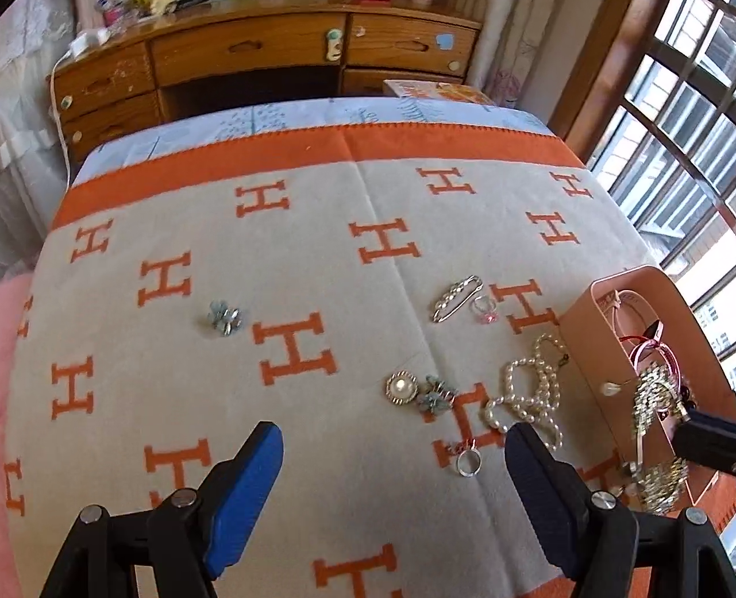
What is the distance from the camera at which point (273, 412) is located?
0.637 ft

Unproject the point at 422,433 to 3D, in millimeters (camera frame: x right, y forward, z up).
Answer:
(32, 194, -78)

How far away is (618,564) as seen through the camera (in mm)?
41

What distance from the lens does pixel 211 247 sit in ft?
0.846

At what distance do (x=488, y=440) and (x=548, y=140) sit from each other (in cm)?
43.8

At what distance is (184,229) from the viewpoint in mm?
267

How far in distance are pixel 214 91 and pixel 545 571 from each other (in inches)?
43.92

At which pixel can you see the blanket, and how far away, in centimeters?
(306,233), 27.3 centimeters

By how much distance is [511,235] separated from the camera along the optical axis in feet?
0.971

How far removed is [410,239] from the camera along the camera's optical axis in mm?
278

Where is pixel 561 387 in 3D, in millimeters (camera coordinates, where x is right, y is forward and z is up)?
(137, 218, -60)

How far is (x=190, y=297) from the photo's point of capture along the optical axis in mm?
232

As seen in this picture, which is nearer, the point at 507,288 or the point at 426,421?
the point at 426,421

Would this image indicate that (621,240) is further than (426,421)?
Yes

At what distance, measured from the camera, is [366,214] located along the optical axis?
290 millimetres

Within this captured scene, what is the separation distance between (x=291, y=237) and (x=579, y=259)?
0.855 ft

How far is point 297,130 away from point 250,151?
0.197 ft
